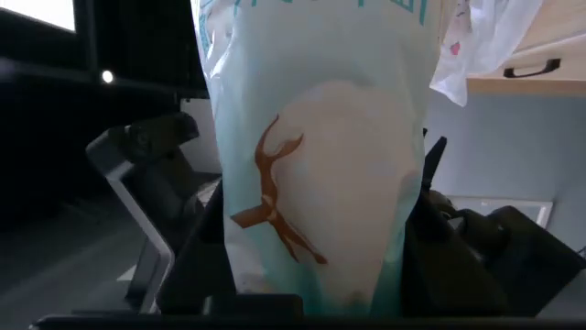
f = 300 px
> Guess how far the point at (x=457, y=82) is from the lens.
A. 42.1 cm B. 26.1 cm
A.
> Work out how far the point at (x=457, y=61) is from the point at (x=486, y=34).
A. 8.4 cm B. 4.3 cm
B.
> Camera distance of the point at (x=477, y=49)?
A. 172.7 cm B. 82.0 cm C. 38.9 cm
C.
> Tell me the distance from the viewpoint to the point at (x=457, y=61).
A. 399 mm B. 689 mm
A.
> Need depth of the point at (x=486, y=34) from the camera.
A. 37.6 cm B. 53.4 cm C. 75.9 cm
A.
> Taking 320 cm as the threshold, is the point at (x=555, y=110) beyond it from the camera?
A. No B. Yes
A.
